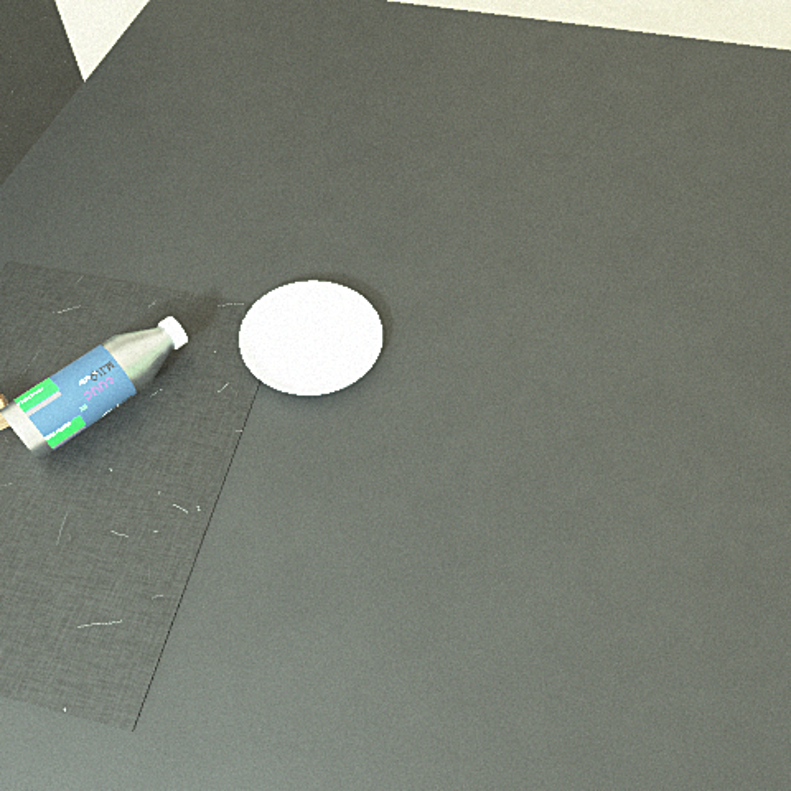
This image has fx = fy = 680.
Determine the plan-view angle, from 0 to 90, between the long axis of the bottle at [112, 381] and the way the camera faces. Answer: 40°
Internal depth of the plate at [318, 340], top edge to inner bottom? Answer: 0.01 m
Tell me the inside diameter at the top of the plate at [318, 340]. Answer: 0.14 m
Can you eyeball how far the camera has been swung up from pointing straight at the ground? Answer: 33°
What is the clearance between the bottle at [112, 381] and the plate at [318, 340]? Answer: 0.05 m
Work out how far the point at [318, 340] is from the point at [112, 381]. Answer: 0.20 m
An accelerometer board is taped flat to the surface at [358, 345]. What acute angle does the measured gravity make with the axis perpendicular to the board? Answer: 0°
